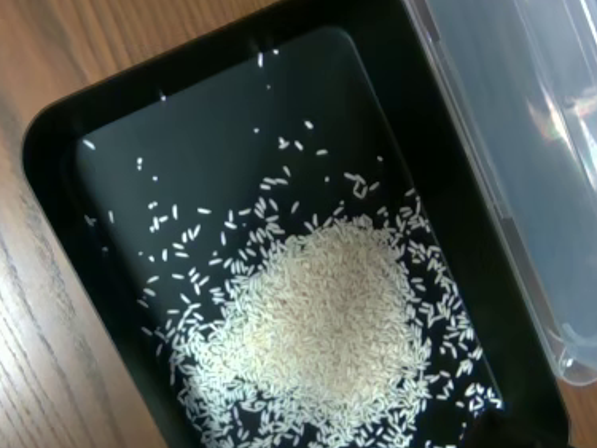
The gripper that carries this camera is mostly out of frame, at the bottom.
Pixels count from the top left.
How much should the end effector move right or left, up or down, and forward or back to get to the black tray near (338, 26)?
5.7 cm to the right, 6.2 cm up, 21.8 cm forward.
